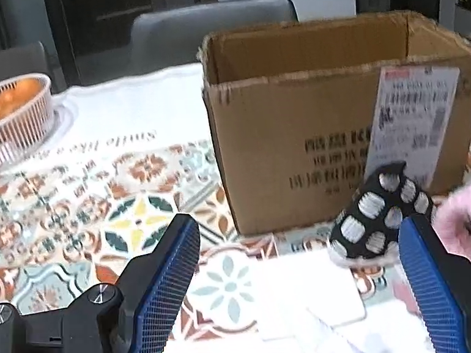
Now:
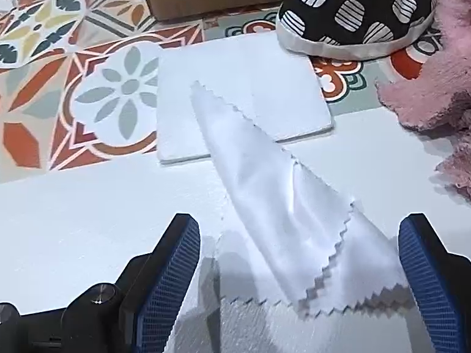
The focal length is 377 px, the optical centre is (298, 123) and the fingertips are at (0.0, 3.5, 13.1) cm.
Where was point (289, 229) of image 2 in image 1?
out of view
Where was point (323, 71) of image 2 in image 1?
[359, 277]
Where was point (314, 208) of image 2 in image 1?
out of view
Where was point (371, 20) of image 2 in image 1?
[389, 240]
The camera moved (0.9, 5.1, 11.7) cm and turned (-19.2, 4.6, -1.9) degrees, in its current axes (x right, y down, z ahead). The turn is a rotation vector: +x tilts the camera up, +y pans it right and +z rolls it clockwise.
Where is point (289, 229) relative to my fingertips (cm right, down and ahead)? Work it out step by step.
Match in image 1: out of view, so can't triangulate
Depth ≈ 13.0 cm
Right of the camera = (x - centre x) * depth / focal length = (289 - 298) * 13.0 / 377 = -0.3 cm
Down from the camera = (y - centre y) * depth / focal length = (229 - 123) * 13.0 / 377 = 3.7 cm
From the fingertips = (right, down, depth) - fingertips = (-0.3, 3.7, 13.0) - (0.0, 3.5, 13.1) = (-0.3, 0.2, -0.1) cm
Between the fingers? yes
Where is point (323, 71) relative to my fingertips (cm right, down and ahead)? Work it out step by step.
Match in image 1: (359, 277)
Lens distortion: too large to triangulate
Depth ≈ 19.5 cm
Right of the camera = (x - centre x) * depth / focal length = (323 - 298) * 19.5 / 377 = 1.3 cm
Down from the camera = (y - centre y) * depth / focal length = (71 - 123) * 19.5 / 377 = -2.7 cm
From the fingertips = (right, down, depth) - fingertips = (1.3, -2.7, 19.5) - (0.0, 3.5, 13.1) = (1.3, -6.2, 6.4) cm
Between the fingers? no
